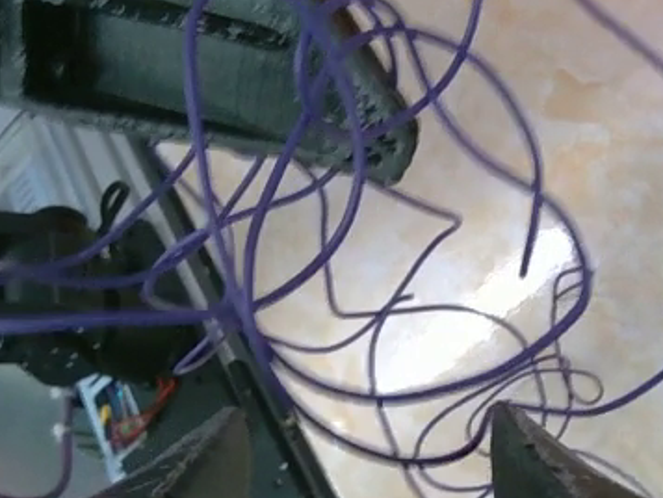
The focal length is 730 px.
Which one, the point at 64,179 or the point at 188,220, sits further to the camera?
the point at 64,179

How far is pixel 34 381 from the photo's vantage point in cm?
58.2

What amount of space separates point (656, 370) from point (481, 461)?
0.100 meters

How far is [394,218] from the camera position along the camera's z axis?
0.448 meters

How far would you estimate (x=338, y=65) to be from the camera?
5.84 inches

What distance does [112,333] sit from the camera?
0.444 metres

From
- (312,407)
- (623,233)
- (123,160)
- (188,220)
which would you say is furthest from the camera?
(123,160)

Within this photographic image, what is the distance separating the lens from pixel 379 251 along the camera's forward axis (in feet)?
1.466

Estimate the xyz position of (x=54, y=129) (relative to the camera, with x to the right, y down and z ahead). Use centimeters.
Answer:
(-24.1, -10.3, 67.0)

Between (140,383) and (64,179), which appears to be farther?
(64,179)

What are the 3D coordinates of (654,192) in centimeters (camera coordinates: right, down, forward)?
(16.6, -2.9, 36.5)

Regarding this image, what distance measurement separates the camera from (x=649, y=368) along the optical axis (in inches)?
13.36

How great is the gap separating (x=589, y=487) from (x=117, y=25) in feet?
0.413

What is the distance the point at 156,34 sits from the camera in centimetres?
15.4

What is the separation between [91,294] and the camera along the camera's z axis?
1.393 feet

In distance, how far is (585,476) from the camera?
0.100 meters

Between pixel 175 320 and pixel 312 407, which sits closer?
pixel 312 407

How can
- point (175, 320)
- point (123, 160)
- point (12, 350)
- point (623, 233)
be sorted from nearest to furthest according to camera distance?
point (623, 233) → point (12, 350) → point (175, 320) → point (123, 160)

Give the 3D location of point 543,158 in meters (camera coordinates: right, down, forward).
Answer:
(0.118, -0.050, 0.405)

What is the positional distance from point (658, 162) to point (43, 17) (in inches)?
12.32

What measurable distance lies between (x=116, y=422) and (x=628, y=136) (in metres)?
0.386

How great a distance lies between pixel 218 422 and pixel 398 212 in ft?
1.081

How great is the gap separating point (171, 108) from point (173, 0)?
2.1 cm
